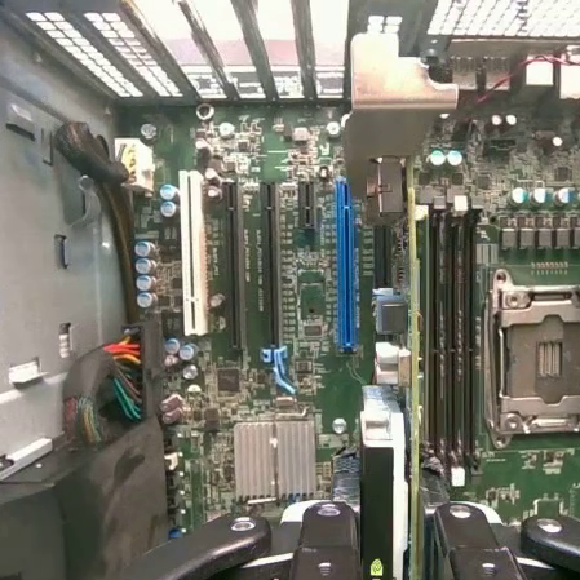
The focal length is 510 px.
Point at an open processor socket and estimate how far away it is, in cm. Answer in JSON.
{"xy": [549, 355], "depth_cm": 29.1}
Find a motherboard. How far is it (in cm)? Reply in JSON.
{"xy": [284, 375], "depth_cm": 28.4}
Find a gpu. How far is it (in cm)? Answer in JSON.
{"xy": [384, 472], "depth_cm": 12.4}
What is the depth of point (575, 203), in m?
0.287
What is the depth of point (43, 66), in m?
0.206
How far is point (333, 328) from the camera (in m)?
0.286
